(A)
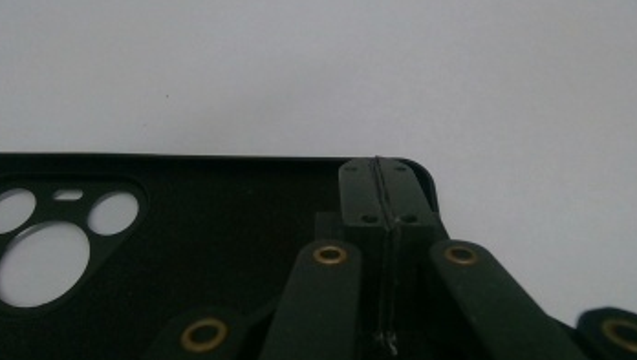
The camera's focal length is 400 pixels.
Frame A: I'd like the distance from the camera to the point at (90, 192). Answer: 0.148 meters.
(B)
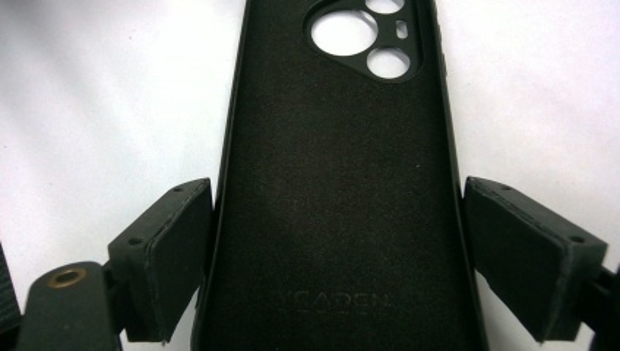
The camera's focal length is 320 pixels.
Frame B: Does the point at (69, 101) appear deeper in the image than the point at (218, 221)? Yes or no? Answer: Yes.
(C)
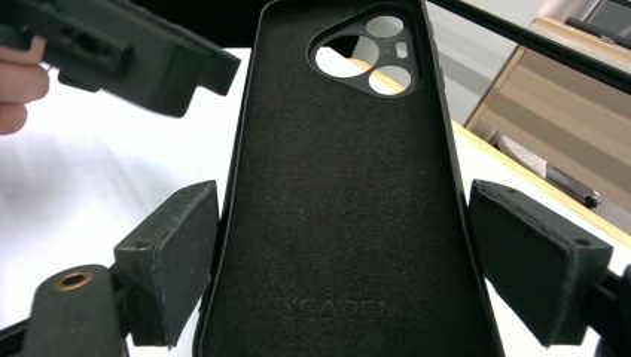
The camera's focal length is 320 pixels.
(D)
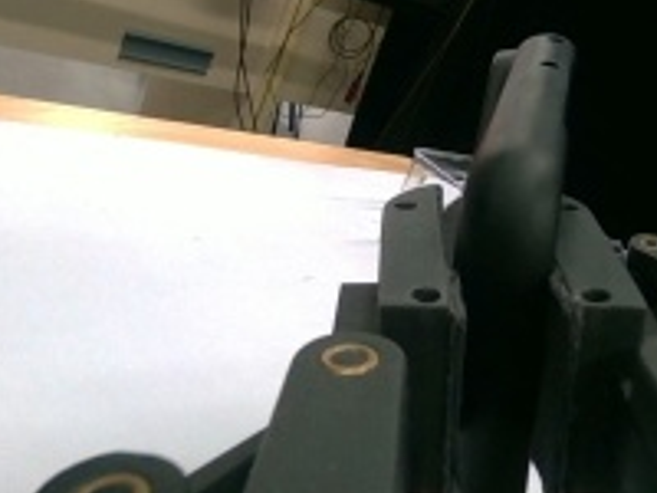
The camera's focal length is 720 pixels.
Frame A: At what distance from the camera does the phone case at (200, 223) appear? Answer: 0.142 meters.
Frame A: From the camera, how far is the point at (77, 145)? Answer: 0.159 meters.
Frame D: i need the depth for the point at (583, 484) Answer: 0.083 meters.
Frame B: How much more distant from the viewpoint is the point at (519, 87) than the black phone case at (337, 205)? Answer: 0.036 meters.
